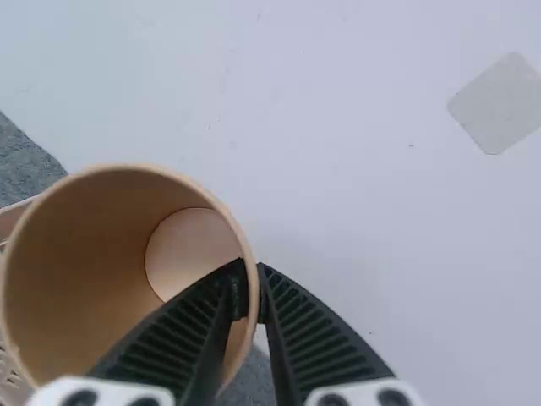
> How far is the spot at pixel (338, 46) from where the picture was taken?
31.7 centimetres
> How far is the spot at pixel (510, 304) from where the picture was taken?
33.3 centimetres
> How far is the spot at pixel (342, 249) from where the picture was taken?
34.2 centimetres
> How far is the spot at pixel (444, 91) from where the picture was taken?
31.7 centimetres
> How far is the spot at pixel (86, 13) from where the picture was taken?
36.0 centimetres
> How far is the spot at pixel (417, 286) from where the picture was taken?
33.9 centimetres
